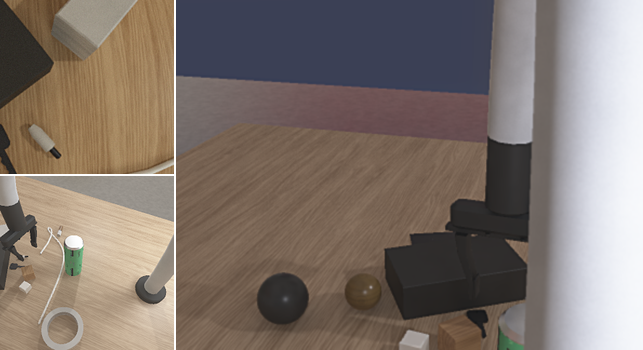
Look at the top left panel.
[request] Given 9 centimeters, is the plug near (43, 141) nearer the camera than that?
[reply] no
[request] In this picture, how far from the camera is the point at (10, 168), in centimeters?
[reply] Depth: 17.4 centimeters.
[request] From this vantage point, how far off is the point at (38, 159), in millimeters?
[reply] Maybe 182 millimeters.
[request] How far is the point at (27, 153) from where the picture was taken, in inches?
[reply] 7.1 inches from the camera.
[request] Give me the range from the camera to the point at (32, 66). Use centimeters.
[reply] About 14.4 centimeters.
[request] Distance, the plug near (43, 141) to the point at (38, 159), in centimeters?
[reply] Estimated: 2.1 centimeters.
